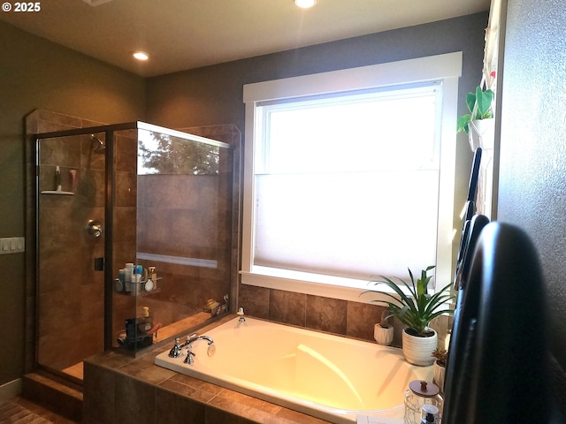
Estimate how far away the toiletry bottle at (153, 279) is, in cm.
250.4
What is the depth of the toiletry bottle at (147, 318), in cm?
238.5
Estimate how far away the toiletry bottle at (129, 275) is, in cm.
233.0
